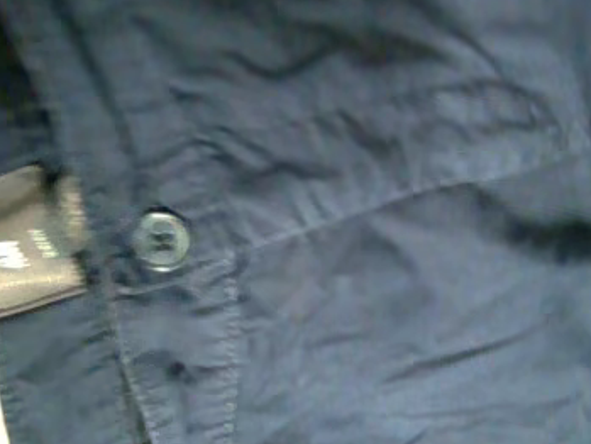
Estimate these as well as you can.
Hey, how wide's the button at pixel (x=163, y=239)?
1.8 cm
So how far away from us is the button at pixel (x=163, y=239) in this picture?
18.0 cm
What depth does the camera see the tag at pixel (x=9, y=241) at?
15.8 cm
